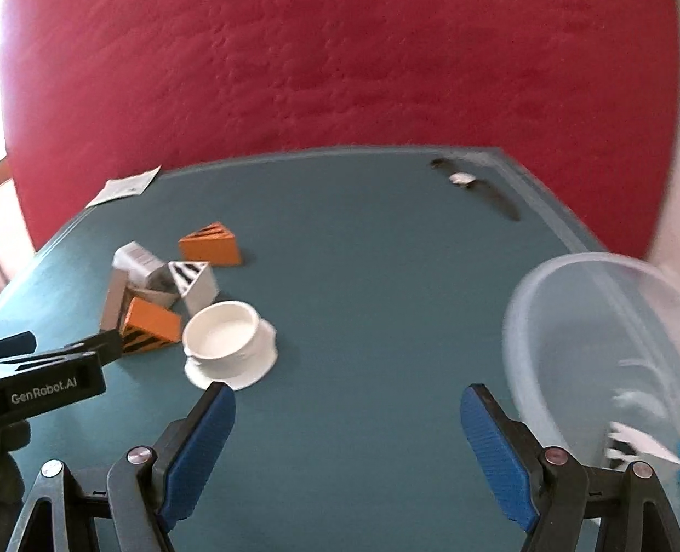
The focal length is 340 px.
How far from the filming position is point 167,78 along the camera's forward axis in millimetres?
496

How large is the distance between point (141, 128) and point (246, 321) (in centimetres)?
57.6

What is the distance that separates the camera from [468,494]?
127 mm

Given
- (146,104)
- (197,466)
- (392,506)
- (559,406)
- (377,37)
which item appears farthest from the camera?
(146,104)

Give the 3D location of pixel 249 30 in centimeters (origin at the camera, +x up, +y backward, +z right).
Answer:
(42.4, -45.5, -15.6)

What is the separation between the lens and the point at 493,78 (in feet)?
1.545

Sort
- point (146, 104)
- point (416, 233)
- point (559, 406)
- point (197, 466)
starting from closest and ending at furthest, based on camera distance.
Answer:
1. point (197, 466)
2. point (559, 406)
3. point (416, 233)
4. point (146, 104)

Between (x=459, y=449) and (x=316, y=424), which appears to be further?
(x=316, y=424)

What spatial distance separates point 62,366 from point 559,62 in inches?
29.39

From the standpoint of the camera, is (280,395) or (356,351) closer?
(280,395)

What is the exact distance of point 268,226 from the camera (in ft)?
1.145

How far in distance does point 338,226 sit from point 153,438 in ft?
0.821

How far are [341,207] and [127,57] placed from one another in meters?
0.555

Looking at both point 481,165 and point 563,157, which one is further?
point 563,157

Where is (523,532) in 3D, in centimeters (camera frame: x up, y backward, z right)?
(-11.6, -10.5, 8.5)

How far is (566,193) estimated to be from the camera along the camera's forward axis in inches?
22.33

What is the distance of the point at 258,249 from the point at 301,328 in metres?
0.116

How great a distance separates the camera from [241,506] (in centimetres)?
13.1

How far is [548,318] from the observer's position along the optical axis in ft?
0.640

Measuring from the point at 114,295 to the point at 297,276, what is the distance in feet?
0.498

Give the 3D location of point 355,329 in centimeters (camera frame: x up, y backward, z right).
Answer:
(-3.5, -22.1, 1.0)

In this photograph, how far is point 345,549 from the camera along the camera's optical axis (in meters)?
0.113

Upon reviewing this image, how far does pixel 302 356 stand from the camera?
0.677 ft
